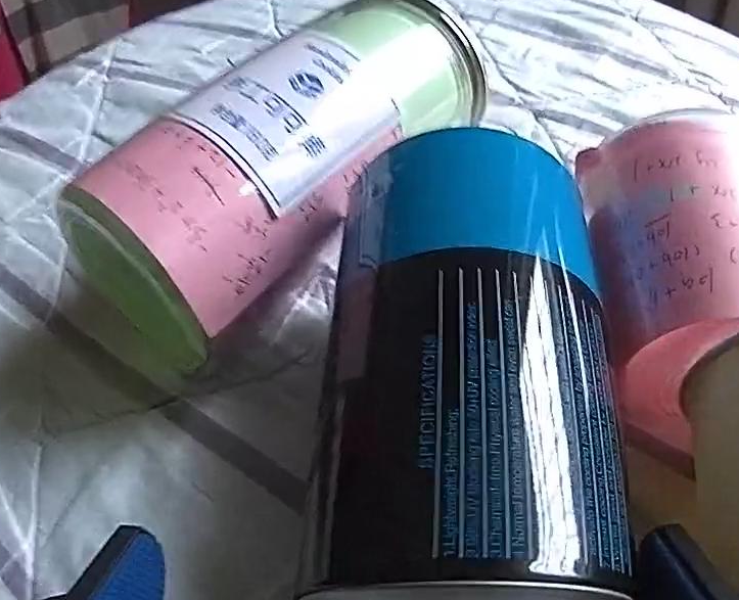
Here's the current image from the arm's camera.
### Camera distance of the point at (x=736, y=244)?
It's about 12.5 cm away.

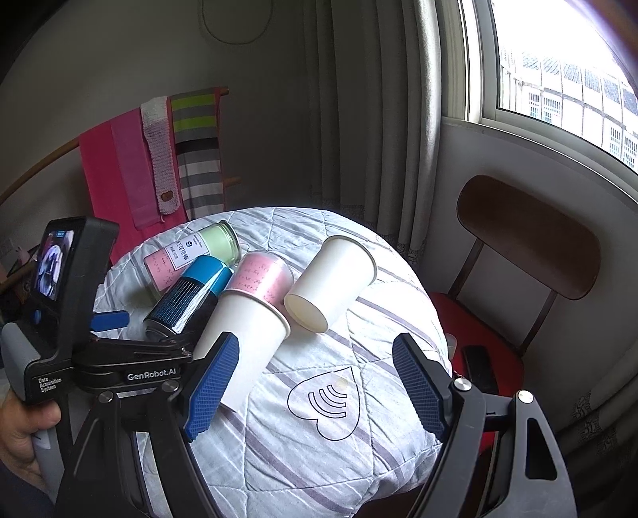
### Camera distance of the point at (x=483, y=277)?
It's about 61.9 cm away.

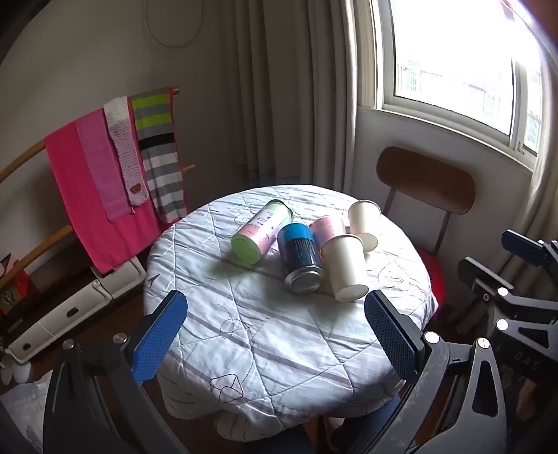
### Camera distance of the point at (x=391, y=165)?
It's about 75.4 cm away.

